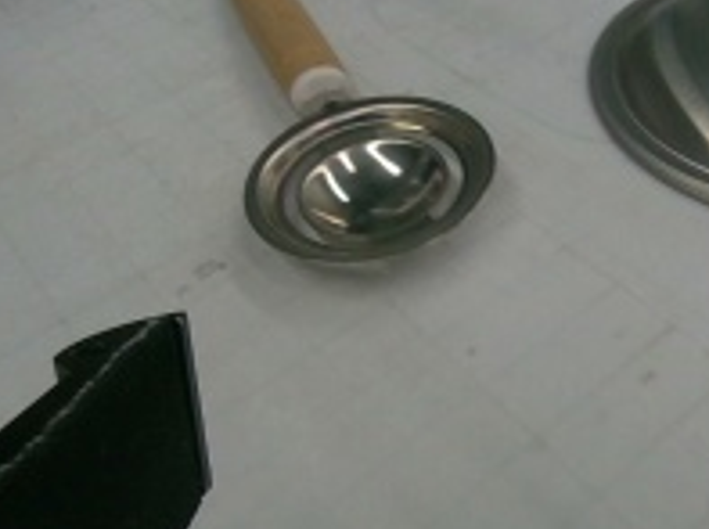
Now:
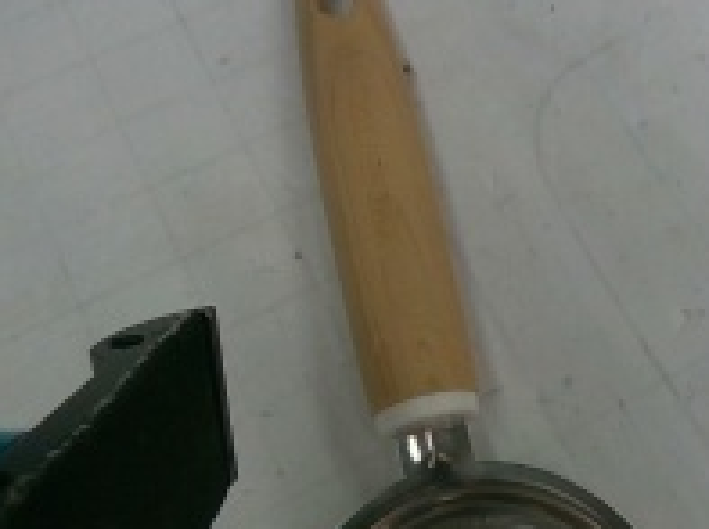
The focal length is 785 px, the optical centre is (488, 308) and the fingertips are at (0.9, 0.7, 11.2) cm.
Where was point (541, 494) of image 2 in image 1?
[393, 108]
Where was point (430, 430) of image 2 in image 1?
[321, 93]
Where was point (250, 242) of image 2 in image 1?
[211, 80]
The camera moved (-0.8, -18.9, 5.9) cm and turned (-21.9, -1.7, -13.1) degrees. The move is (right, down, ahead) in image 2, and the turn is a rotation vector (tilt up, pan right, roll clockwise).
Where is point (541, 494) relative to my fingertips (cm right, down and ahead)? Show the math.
In image 1: (393, 108)
Lens distortion: small
With the camera's turn undone = (393, 108) rotated by (21.9, 1.7, 13.1) degrees = (496, -281)
Shift in y = -281 − 494 = -775 px
Pixels from centre = -281 − 308 = -589 px
Depth = (focal length × move down − pixels from centre × move ahead) ÷ shift = (785 × (-18.9) − (-589) × 5.9) ÷ (-775) = (-14836.5 − (-3475.1)) ÷ (-775) = -11361.4 ÷ (-775) = 14.7 cm
Right of the camera = (x − centre x) × depth ÷ focal length = (541 − 488) × 14.7 ÷ 785 = 1.0 cm
Down from the camera = (y − centre y) × depth ÷ focal length = (494 − 308) × 14.7 ÷ 785 = 3.5 cm
From the fingertips = (right, down, depth) − fingertips = (1.0, 3.5, 14.7) − (0.9, 0.7, 11.2) = (0.1, 2.8, 3.5) cm
Between the fingers? no
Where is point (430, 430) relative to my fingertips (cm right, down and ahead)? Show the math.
In image 1: (321, 93)
Lens distortion: small
With the camera's turn undone = (321, 93) rotated by (21.9, 1.7, 13.1) degrees = (415, -324)
Shift in y = -324 − 430 = -754 px
Pixels from centre = -324 − 308 = -632 px
Depth = (focal length × move down − pixels from centre × move ahead) ÷ shift = (785 × (-18.9) − (-632) × 5.9) ÷ (-754) = (-14836.5 − (-3728.8)) ÷ (-754) = -11107.7 ÷ (-754) = 14.7 cm
Right of the camera = (x − centre x) × depth ÷ focal length = (430 − 488) × 14.7 ÷ 785 = -1.1 cm
Down from the camera = (y − centre y) × depth ÷ focal length = (430 − 308) × 14.7 ÷ 785 = 2.3 cm
From the fingertips = (right, down, depth) − fingertips = (-1.1, 2.3, 14.7) − (0.9, 0.7, 11.2) = (-2.0, 1.6, 3.5) cm
Between the fingers? no
